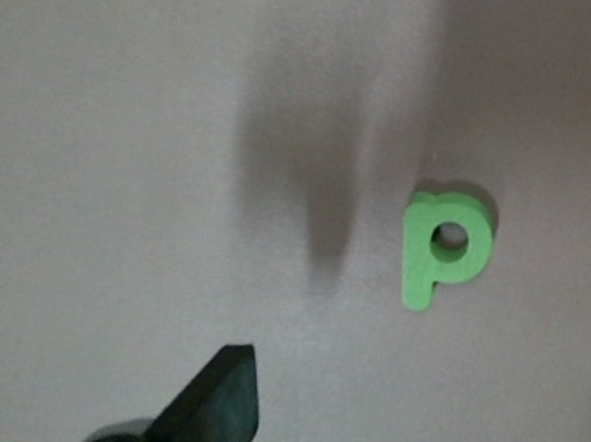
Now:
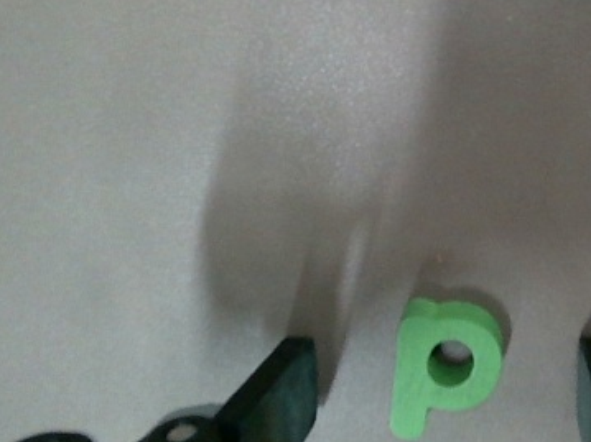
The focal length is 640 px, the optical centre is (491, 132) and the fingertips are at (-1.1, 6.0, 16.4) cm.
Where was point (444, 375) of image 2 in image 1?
[445, 254]
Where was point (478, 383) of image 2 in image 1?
[473, 258]
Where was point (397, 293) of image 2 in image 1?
[402, 187]
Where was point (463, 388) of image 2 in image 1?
[461, 263]
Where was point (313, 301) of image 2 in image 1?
[332, 197]
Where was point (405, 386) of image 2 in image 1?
[413, 265]
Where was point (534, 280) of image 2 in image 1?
[518, 173]
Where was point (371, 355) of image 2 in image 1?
[382, 243]
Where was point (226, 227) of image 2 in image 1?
[256, 140]
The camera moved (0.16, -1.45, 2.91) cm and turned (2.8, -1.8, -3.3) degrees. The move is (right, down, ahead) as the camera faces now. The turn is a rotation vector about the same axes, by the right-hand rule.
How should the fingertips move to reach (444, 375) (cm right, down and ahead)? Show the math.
Match in image 1: (445, 254)
Lens distortion: small
Corrected for the turn = (445, 254) rotated by (-2.8, 1.8, 3.3) degrees = (457, 284)
Disparity in y = 284 - 375 = -91 px
Pixels from centre = 284 - 132 = 152 px
Depth = (focal length * move down - pixels from centre * move ahead) / disparity = (640 * (-1.45) - 152 * 2.91) / (-91) = (-928 - 442.32) / (-91) = -1370.32 / (-91) = 15.1 cm
Right of the camera = (x - centre x) * depth / focal length = (444 - 491) * 15.1 / 640 = -1.1 cm
Down from the camera = (y - centre y) * depth / focal length = (375 - 132) * 15.1 / 640 = 5.7 cm
Offset = (right, down, depth) - fingertips = (-1.1, 5.7, 15.1) - (-1.1, 6.0, 16.4) = (0.0, -0.3, -1.3) cm
Is that point where the fingertips would close? yes
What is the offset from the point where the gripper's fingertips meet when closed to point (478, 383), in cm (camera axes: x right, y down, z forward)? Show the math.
Match in image 1: (473, 258)
Lens distortion: small
Corrected for the turn = (473, 258) rotated by (-2.8, 1.8, 3.3) degrees = (485, 290)
Disparity in y = 290 - 383 = -93 px
Pixels from centre = 290 - 132 = 158 px
Depth = (focal length * move down - pixels from centre * move ahead) / disparity = (640 * (-1.45) - 158 * 2.91) / (-93) = (-928 - 459.78) / (-93) = -1387.78 / (-93) = 14.9 cm
Right of the camera = (x - centre x) * depth / focal length = (478 - 491) * 14.9 / 640 = -0.3 cm
Down from the camera = (y - centre y) * depth / focal length = (383 - 132) * 14.9 / 640 = 5.8 cm
Offset = (right, down, depth) - fingertips = (-0.3, 5.8, 14.9) - (-1.1, 6.0, 16.4) = (0.8, -0.2, -1.5) cm
Is that point where the fingertips would close? yes
